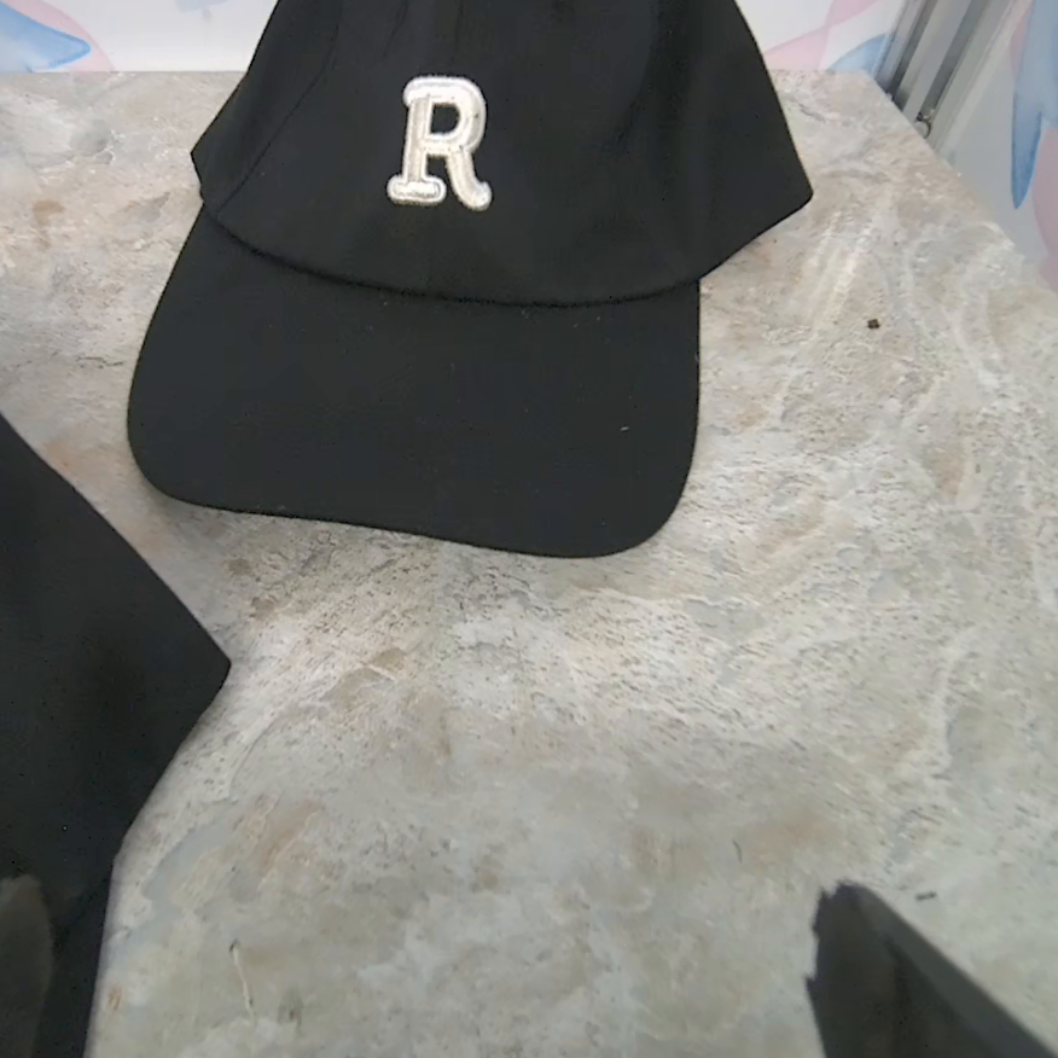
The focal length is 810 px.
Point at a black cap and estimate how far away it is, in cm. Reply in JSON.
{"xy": [417, 356], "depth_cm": 22.9}
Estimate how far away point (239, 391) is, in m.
0.229
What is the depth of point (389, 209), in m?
0.232
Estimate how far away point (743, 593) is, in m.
0.213
